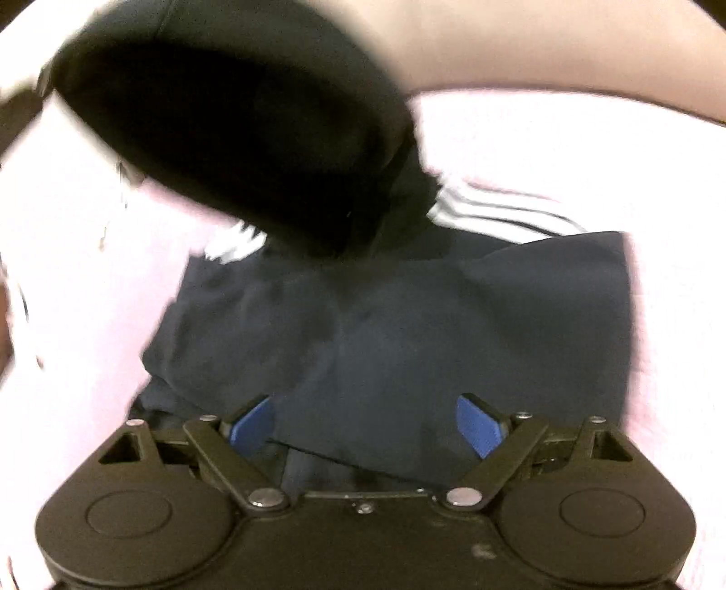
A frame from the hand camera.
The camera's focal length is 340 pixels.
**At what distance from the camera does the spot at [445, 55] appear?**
approximately 390 millimetres

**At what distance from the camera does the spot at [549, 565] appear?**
approximately 36 millimetres

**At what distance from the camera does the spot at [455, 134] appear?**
approximately 376 millimetres

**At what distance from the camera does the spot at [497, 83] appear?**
approximately 406 millimetres

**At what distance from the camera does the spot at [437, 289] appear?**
approximately 264 millimetres

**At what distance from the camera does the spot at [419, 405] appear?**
approximately 225 millimetres

